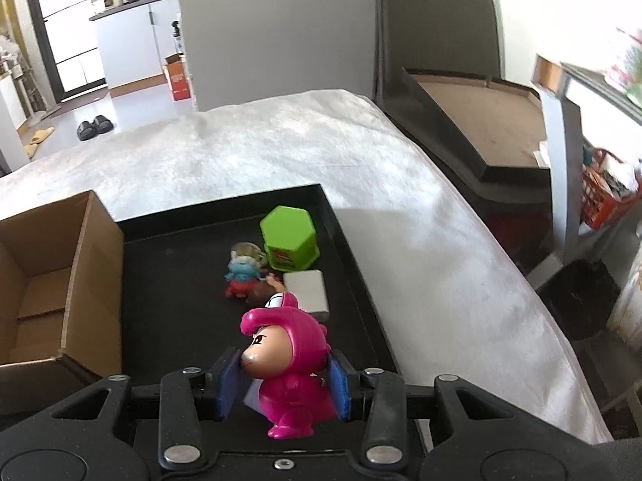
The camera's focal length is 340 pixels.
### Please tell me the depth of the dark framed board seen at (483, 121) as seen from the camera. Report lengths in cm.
53.6 cm

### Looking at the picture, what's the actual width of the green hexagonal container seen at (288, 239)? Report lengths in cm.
4.8 cm

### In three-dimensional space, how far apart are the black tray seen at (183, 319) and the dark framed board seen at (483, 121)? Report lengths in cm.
62.6 cm

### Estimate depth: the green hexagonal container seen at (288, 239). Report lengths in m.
0.309 m

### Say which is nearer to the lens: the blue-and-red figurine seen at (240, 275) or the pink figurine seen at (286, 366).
the pink figurine

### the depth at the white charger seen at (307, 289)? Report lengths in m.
0.309 m

